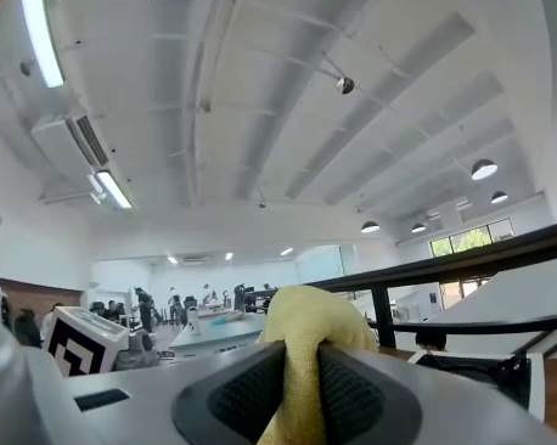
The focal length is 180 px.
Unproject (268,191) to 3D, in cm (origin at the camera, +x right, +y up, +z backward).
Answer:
(-28.5, 84.2, -498.6)

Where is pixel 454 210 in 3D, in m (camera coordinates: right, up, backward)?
(5.593, 0.587, -4.361)

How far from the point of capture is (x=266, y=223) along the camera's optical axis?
4.986 metres

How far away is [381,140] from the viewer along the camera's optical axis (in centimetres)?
348.9

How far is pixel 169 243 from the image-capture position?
4.144 meters

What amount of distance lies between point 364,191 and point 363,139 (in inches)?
77.30

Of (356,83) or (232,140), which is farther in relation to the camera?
(232,140)

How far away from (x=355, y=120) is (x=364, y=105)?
1.218 ft

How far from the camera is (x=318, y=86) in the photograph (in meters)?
2.491

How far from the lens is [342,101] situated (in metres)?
2.779

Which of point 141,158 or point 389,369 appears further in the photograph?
point 141,158

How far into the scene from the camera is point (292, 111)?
2.631 m

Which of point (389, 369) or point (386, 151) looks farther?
point (386, 151)

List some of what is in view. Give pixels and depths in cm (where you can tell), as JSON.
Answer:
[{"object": "stove", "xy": [485, 373]}, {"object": "cloth", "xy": [292, 420], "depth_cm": 6.8}]

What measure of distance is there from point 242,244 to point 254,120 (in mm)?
2861

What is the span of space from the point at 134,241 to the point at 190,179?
6.857 feet

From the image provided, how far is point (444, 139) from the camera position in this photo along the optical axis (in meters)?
3.020

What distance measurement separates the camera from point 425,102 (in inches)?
97.33
